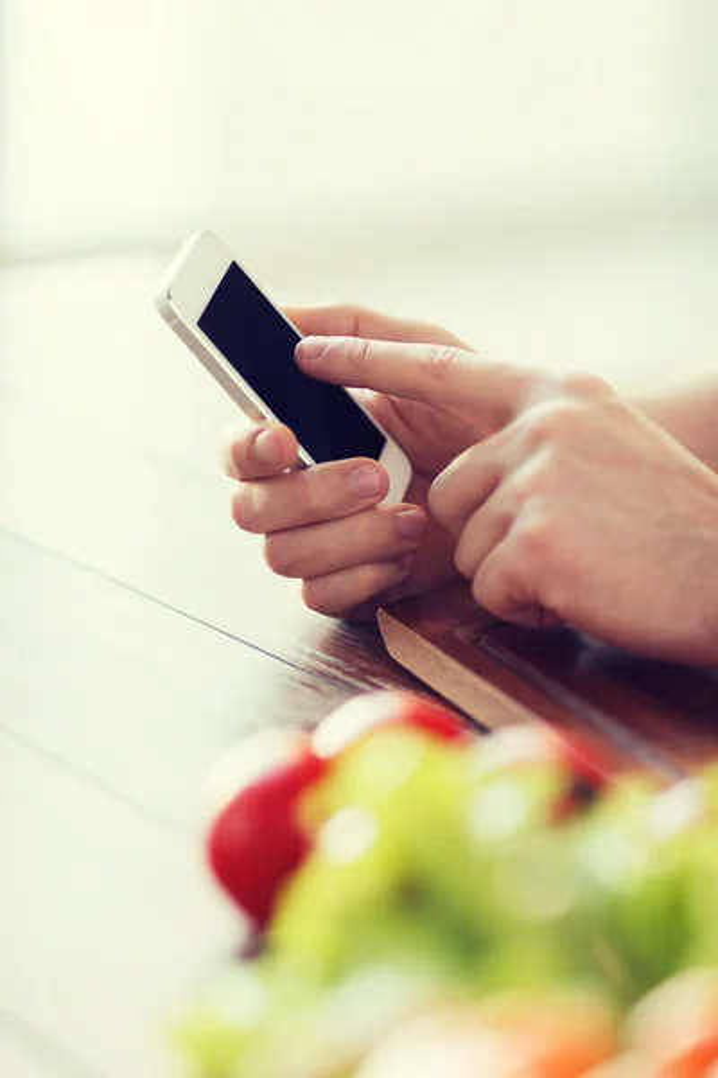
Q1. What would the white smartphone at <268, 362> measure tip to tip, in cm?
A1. 11.9cm.

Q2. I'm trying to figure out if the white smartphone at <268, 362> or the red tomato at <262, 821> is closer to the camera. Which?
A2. The red tomato.

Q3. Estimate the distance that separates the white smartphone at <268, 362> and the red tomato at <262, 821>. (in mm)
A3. 245mm.

